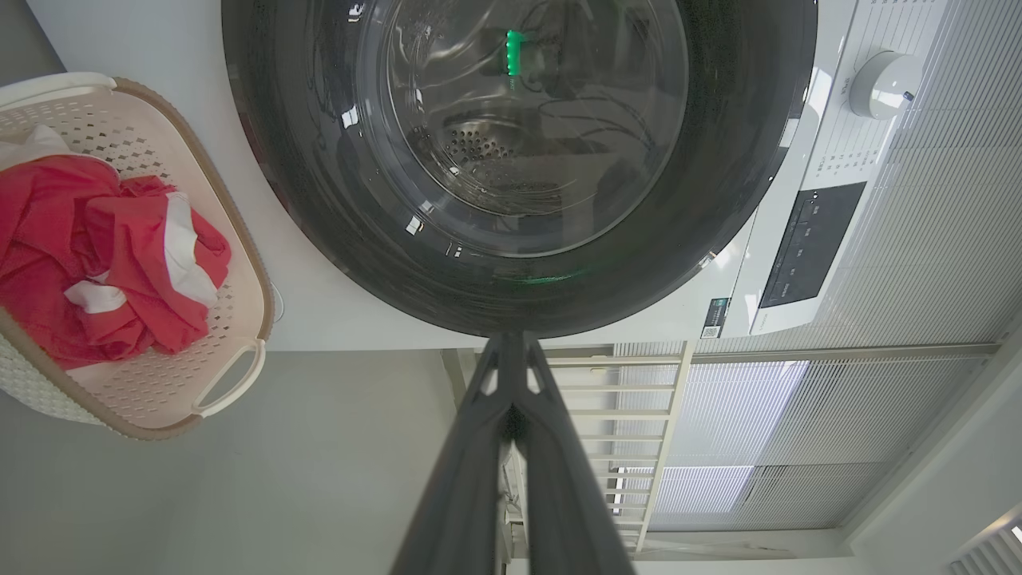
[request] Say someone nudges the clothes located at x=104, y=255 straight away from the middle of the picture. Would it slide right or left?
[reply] Left
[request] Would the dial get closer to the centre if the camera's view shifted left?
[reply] No
